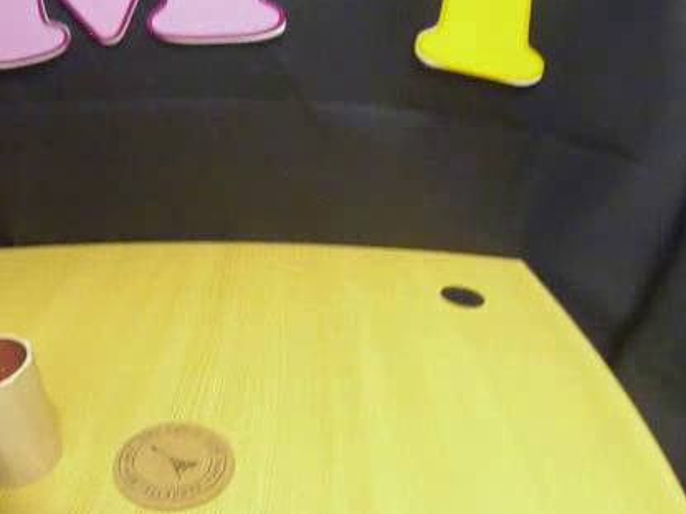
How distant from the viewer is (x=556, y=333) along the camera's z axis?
1.859 ft

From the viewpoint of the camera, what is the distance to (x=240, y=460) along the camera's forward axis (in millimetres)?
339

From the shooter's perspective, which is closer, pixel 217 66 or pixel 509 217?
pixel 217 66

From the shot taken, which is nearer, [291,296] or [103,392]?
[103,392]

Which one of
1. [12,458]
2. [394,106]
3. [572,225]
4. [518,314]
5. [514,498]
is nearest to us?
[12,458]

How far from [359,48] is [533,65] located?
229mm

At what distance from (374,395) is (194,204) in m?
0.428

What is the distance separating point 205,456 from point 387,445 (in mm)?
135

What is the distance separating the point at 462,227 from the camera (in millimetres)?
778

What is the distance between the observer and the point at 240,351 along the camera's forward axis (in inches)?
19.00

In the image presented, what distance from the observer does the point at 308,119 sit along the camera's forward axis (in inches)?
26.61

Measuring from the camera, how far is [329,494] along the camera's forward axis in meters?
0.314

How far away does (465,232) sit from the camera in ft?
2.568

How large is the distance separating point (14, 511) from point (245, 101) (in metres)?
0.580

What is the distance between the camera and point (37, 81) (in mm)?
581

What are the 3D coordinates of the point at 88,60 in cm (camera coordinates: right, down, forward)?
(-28.5, -30.4, 58.2)

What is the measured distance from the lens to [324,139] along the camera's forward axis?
2.270 feet

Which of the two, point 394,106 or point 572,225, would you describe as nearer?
point 394,106

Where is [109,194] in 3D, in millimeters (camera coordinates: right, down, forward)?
(-314, -112, 692)

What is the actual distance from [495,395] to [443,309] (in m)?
0.169

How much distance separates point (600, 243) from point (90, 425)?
2.403 ft

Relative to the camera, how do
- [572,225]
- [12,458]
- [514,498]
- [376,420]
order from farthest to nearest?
1. [572,225]
2. [376,420]
3. [514,498]
4. [12,458]

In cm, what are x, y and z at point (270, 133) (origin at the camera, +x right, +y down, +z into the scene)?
(-8.3, -18.6, 67.9)
